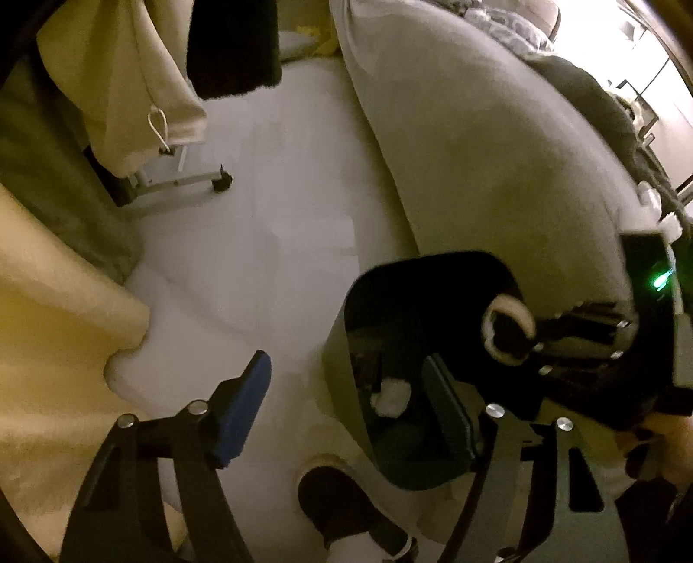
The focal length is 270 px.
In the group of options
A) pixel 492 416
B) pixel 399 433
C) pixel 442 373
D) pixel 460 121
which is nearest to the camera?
pixel 492 416

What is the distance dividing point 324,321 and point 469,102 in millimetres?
453

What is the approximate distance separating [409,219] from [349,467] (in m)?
0.480

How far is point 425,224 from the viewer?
0.438 metres

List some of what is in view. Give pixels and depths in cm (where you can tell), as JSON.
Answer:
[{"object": "shoe", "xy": [342, 507]}, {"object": "white wad", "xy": [391, 396], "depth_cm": 43.5}]

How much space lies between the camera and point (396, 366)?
0.457m

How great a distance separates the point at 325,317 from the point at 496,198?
13.98 inches

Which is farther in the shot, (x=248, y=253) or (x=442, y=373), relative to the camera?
(x=248, y=253)

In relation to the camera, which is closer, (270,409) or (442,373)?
(442,373)

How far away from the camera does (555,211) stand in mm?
205

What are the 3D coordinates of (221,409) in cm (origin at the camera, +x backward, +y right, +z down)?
(-7.5, -4.0, 4.0)

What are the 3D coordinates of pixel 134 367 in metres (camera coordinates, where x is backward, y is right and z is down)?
(-0.388, -0.416, 0.158)

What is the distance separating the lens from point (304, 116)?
2.253 ft

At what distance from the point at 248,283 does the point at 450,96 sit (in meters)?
0.495

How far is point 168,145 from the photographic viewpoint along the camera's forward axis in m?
0.229

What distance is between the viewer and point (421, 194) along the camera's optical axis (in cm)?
43.7

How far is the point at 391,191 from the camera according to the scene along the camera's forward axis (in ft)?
2.065

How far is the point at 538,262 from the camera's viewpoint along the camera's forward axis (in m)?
0.232
